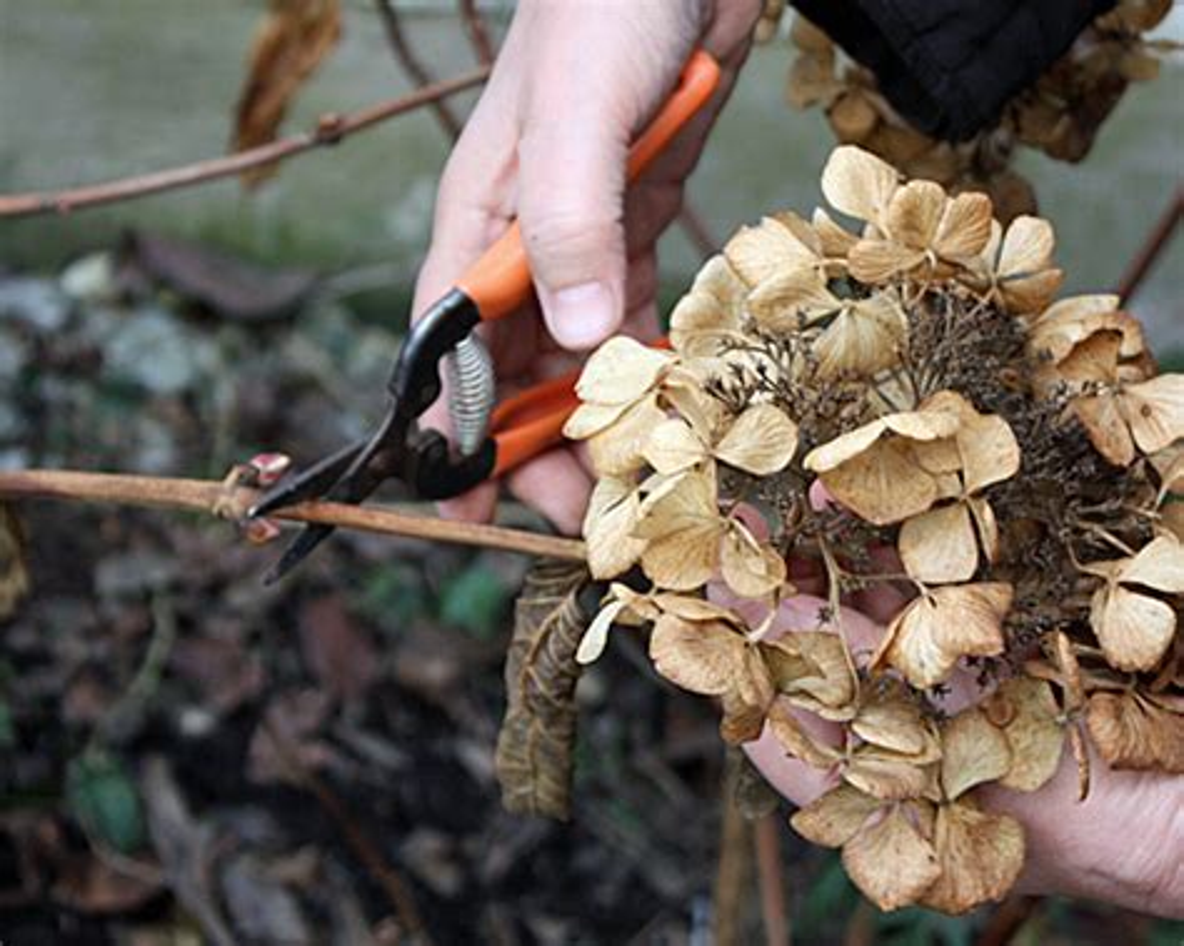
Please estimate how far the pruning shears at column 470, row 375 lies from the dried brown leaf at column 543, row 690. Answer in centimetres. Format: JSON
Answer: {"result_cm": 10}
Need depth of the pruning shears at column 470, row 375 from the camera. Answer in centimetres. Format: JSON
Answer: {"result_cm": 72}
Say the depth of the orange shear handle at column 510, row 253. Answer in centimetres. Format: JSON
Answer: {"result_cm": 71}
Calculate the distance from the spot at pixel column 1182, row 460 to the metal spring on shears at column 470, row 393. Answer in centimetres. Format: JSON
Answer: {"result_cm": 21}
